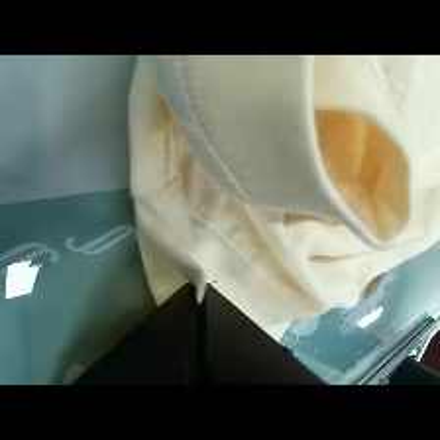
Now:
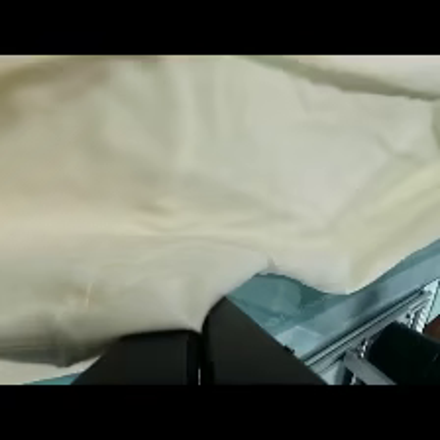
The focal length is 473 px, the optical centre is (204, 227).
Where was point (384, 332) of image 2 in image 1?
[396, 374]
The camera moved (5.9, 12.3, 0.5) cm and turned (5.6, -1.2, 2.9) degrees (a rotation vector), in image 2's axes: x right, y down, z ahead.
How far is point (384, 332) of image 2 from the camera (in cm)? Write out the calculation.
In image 1: (396, 374)
Lens distortion: small
Without the rotation = (396, 374) rotated by (-5.6, 1.2, -2.9) degrees = (423, 417)
Shift in y = 417 - 332 = 85 px
Pixels from centre = 417 - 227 = 190 px
Depth = (focal length * move down - pixels from centre * move ahead) / shift = (473 * 12.3 - 190 * 0.5) / 85 = (5817.9 - 95) / 85 = 5722.9 / 85 = 67.3 cm
